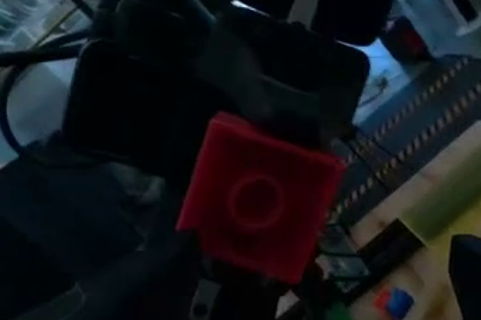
What is the lateral distance, with direction, from the gripper tips to the small red block seen at 265,181?
1.4 cm left
In the picture from the camera on the wrist, what's the up/down difference between the small red block seen at 265,181 and the gripper's direction line?
1.7 cm up
